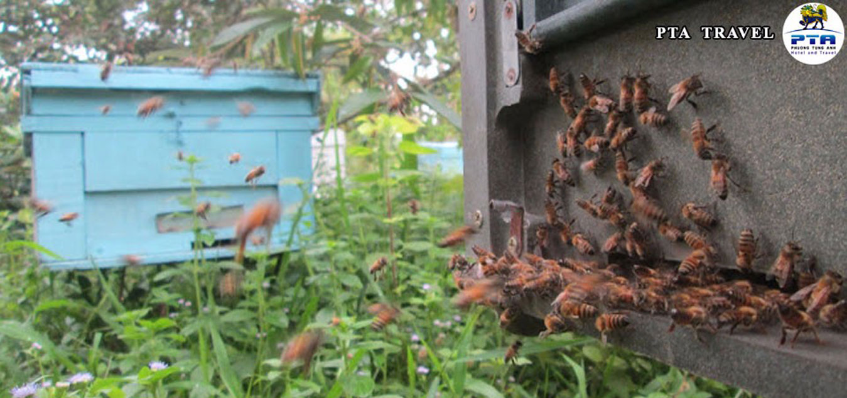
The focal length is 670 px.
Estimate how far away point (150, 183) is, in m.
0.694
